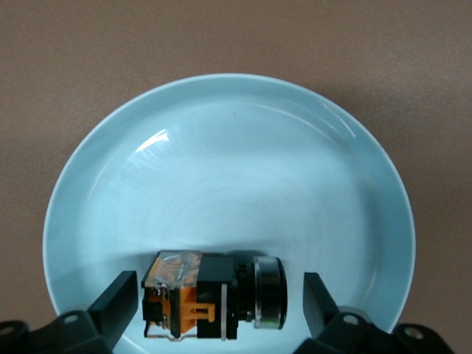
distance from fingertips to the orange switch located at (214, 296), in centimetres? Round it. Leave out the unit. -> 4
